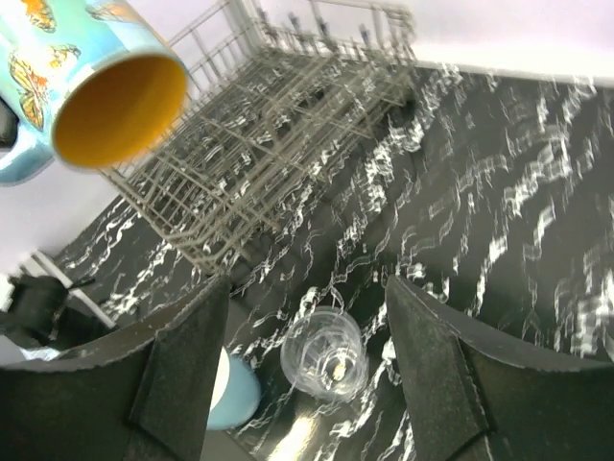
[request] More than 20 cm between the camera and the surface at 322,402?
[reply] Yes
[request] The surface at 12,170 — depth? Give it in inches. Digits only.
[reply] 8
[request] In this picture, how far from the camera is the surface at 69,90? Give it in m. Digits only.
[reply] 0.17
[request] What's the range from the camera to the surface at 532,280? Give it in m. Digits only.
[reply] 0.44
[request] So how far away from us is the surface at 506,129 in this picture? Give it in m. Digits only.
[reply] 0.58
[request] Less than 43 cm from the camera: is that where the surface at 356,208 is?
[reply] No
